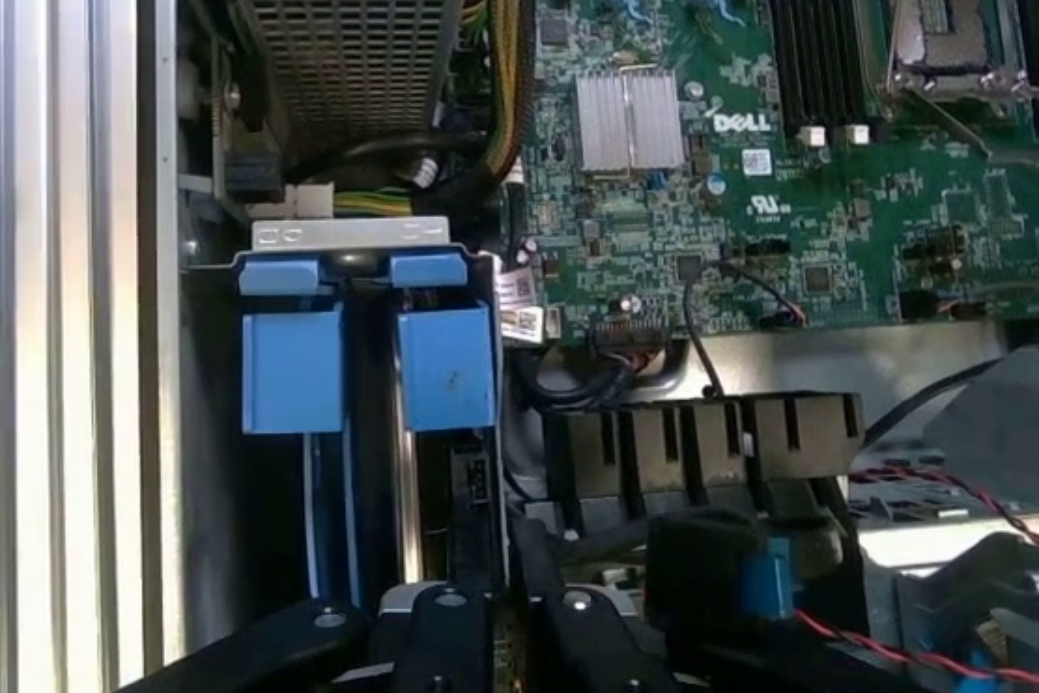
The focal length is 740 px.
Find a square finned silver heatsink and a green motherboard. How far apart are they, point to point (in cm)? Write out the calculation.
Square finned silver heatsink: pixel (630, 114), depth ≈ 30.6 cm
Green motherboard: pixel (886, 213), depth ≈ 32.2 cm
Gap in the image plane ≈ 12.5 cm
Depth gap = 32.2 - 30.6 = 1.6 cm
Distance = √(gap in the image plane² + depth gap²) = √(12.5² + 1.6²) = 12.6 cm
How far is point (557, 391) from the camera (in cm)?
28.6
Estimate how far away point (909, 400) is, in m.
0.28
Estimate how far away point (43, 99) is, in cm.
31.9
